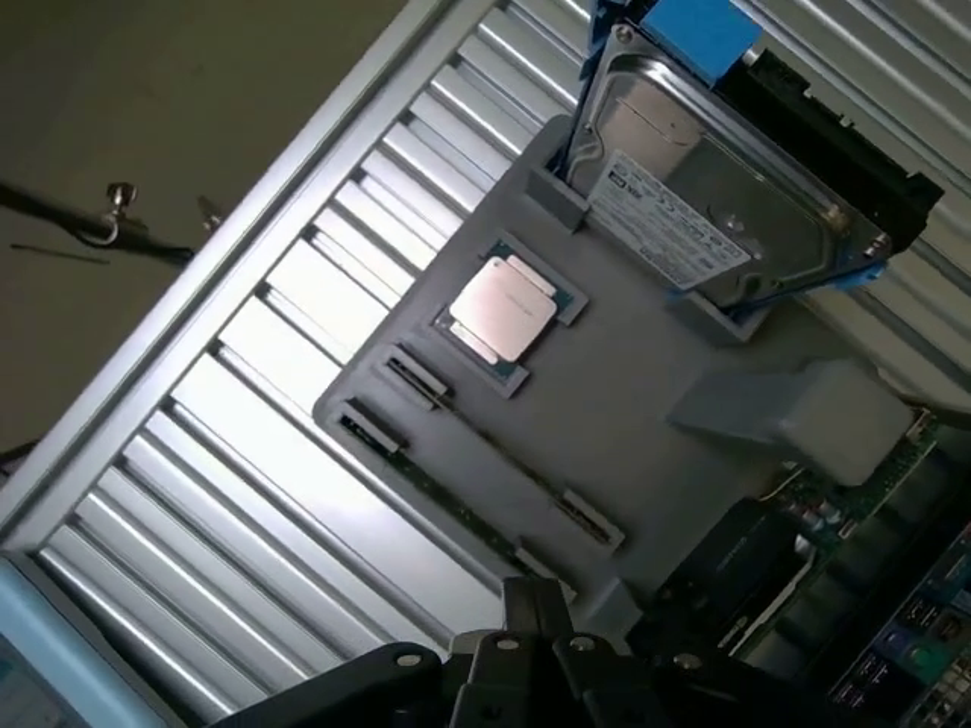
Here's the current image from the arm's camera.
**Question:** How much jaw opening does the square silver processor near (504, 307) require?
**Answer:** 4.3 cm

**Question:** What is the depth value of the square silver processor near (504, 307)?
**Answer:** 29.4 cm

